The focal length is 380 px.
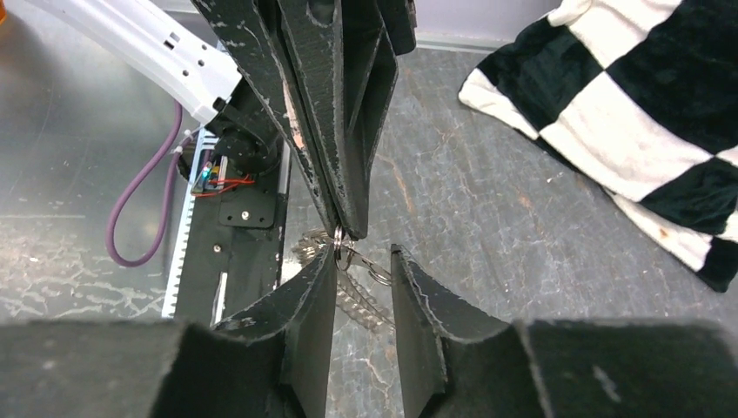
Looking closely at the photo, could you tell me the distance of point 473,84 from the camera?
580mm

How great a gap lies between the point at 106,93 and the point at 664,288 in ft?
2.69

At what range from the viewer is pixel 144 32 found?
0.32 metres

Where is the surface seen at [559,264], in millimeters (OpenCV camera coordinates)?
(260, 73, 507)

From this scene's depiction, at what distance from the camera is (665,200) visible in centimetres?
49.9

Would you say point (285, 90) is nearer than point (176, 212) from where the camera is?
Yes

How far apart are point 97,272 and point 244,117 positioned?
0.27 meters

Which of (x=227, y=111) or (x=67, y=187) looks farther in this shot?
(x=67, y=187)

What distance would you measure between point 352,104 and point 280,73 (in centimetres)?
2.9

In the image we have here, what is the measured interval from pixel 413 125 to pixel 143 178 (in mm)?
373

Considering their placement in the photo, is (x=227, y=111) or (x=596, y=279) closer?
(x=227, y=111)

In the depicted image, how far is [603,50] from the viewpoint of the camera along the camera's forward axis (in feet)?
1.52

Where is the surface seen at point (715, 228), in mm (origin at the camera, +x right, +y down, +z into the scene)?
(490, 26, 525)

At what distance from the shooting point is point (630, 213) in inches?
21.14

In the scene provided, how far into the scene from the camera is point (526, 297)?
0.49 metres

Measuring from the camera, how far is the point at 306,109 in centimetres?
12.2

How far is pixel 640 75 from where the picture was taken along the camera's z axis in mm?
441
